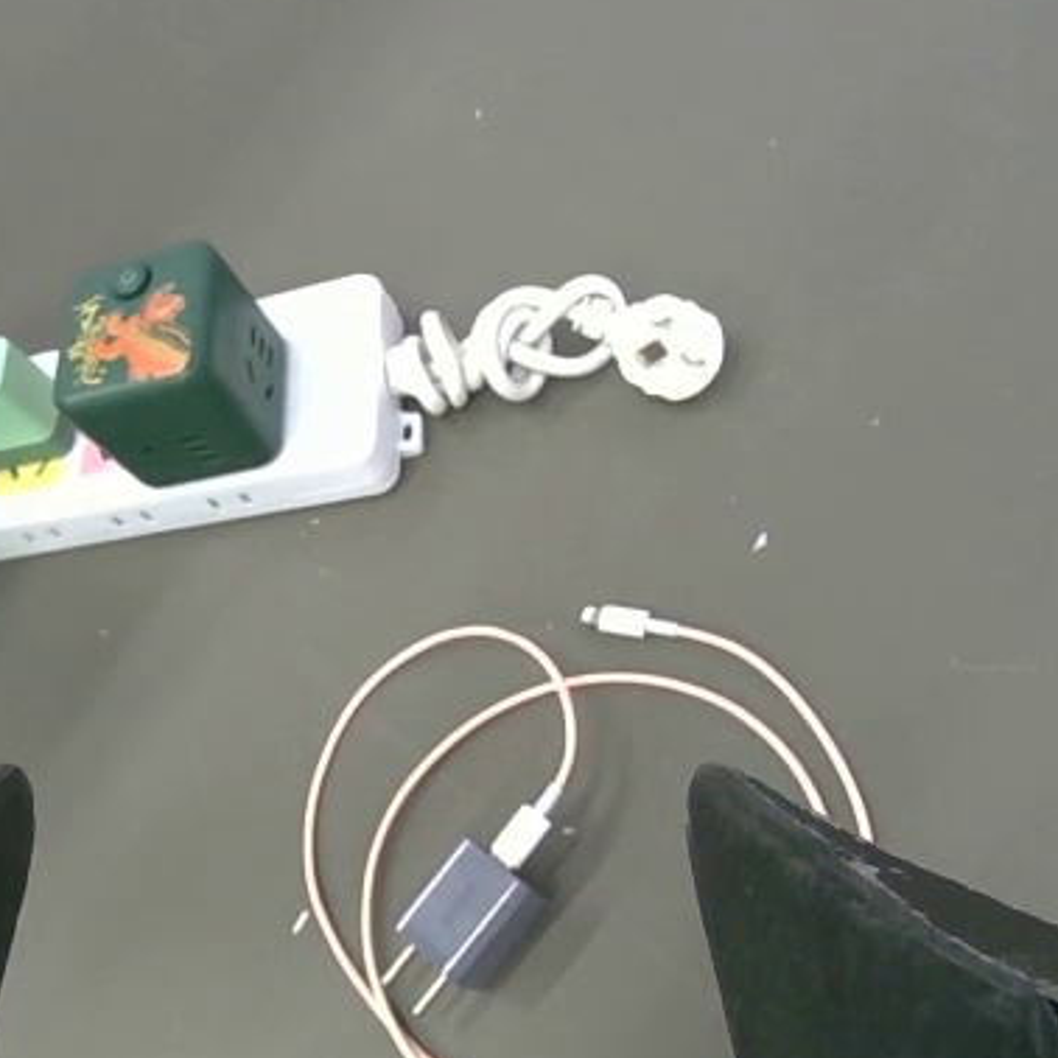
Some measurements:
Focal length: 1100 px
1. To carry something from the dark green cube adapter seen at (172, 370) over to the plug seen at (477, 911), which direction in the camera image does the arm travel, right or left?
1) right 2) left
1
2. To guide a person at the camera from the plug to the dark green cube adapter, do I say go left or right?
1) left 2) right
1
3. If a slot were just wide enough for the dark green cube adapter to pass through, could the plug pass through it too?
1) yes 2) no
1
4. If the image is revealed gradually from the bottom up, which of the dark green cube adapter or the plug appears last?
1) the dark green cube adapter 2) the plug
1
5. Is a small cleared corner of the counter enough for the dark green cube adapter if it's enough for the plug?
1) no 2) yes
1
